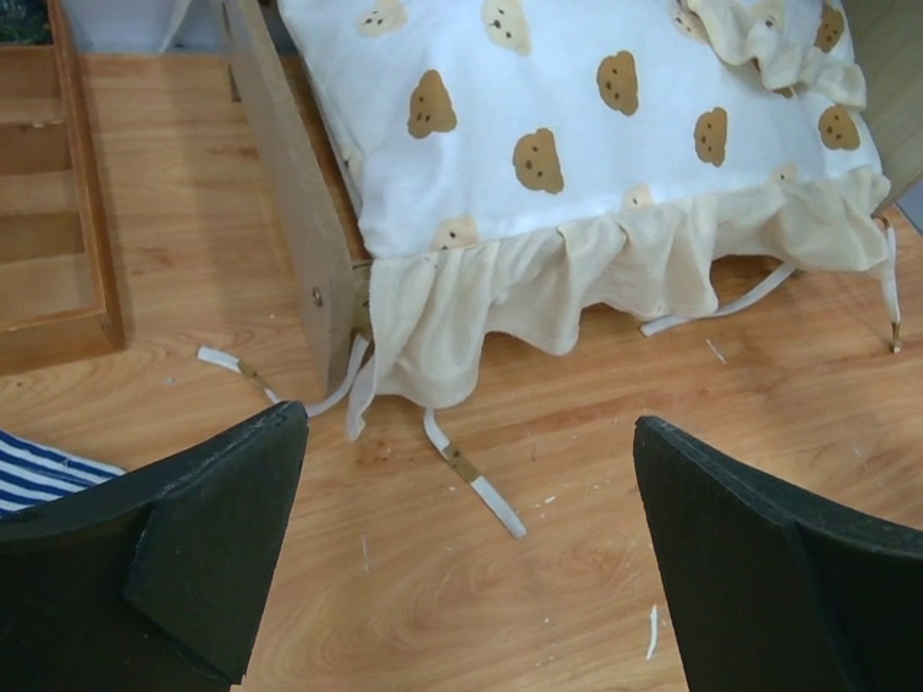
[request] Along the approach axis only, how far from the fingertips to the cream bear-print quilt located at column 558, row 157? Measure in cm. Answer in JSON.
[reply] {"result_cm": 23.7}
[request] Sideways, where's the cream bear-print quilt located at column 558, row 157 compared to the fingertips? Measure in cm. Answer in JSON. Use signs: + is right.
[reply] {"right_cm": 5.1}
